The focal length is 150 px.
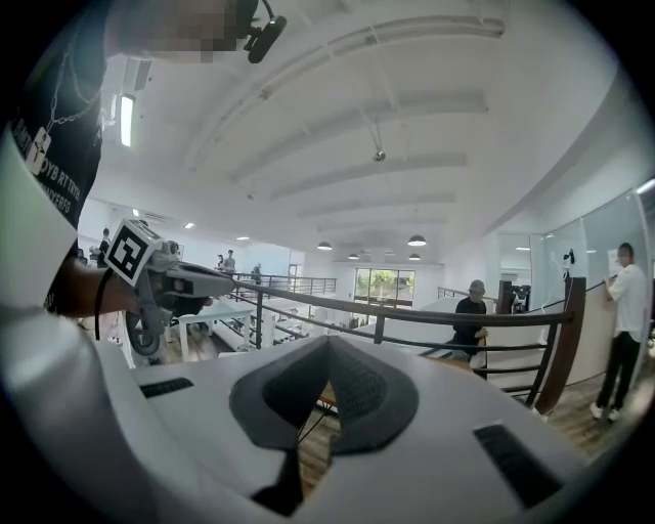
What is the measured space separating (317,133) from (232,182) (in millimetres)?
3054

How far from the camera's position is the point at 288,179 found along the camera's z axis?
13.799ft

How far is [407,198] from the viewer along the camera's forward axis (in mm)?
4429

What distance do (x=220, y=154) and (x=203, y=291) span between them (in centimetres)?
435.7

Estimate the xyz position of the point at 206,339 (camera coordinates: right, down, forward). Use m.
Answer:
(-2.071, 1.342, 2.038)

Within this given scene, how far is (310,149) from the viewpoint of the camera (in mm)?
2968

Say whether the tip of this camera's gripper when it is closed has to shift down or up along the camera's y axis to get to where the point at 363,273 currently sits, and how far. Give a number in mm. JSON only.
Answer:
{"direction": "down", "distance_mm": 595}

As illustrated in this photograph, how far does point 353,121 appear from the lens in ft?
6.740

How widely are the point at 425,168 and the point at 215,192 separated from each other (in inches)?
244.48

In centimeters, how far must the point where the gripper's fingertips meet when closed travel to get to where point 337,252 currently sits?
711.2

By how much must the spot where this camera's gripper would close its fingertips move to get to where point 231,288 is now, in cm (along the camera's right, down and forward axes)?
(-15.3, -0.7, 12.2)

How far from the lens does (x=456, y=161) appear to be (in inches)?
96.59

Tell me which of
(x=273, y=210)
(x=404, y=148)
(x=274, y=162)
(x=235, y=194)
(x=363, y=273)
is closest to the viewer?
(x=404, y=148)

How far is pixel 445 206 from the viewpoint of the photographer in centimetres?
414.2

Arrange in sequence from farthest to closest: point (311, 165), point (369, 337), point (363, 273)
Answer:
point (363, 273) > point (311, 165) > point (369, 337)

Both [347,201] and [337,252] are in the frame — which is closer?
[347,201]

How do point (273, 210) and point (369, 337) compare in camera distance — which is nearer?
point (369, 337)

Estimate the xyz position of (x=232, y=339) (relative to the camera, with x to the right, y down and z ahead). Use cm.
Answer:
(-149.8, 124.0, 203.4)

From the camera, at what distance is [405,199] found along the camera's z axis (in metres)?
4.460

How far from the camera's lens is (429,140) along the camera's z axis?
2231 millimetres

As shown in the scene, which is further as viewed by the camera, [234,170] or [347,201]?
[347,201]

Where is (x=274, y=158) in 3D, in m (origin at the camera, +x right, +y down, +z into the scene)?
(-1.196, -2.261, 2.965)

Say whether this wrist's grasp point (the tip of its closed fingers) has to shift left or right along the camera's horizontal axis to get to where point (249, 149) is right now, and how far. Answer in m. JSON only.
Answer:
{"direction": "left", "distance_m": 1.783}

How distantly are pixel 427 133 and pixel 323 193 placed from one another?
3.414m

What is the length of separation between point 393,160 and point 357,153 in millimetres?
854

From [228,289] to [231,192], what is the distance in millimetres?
5789

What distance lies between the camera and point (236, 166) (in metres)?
3.364
